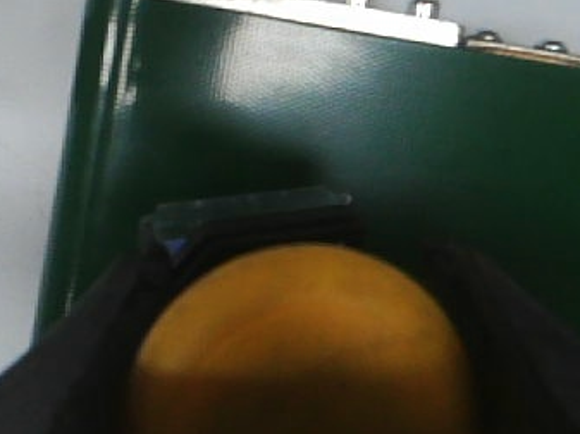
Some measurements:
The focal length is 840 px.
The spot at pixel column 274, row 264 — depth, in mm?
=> 105 millimetres
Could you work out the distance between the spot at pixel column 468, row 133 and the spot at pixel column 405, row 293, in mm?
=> 84 millimetres
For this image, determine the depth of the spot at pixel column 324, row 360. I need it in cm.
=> 9.9 centimetres
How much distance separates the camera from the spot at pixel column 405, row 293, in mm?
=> 105 millimetres
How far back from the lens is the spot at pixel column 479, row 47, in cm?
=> 17.7 centimetres
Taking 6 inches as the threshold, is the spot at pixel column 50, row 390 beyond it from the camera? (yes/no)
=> No
